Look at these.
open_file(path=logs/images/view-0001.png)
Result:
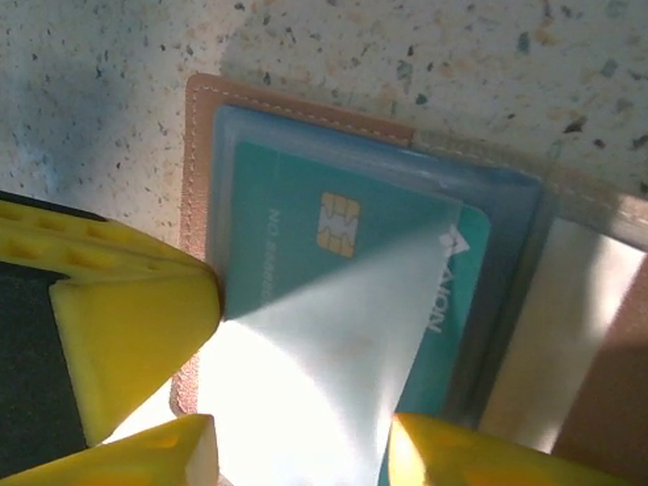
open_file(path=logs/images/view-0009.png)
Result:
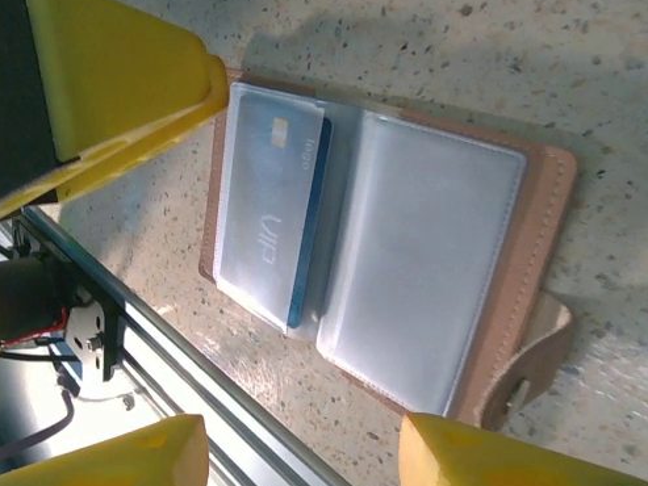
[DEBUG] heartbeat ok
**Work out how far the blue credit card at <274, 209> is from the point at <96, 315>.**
22.3 cm.

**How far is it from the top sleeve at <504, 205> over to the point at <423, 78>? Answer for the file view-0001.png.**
2.7 cm.

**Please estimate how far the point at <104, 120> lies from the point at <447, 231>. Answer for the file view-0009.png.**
10.3 cm.

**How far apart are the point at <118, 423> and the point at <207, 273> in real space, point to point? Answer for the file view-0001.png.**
3.7 cm.

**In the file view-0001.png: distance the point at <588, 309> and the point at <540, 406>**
2.0 cm.

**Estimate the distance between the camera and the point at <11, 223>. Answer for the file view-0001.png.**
10.8 cm.

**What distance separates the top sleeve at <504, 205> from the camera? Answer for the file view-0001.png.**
8.6 cm.

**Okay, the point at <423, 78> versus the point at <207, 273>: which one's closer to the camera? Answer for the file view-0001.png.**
The point at <423, 78>.

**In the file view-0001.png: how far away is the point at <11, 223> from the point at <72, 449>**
5.0 cm.

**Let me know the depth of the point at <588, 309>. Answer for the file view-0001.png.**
8.6 cm.

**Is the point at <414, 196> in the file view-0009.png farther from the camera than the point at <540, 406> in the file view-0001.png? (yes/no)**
Yes.

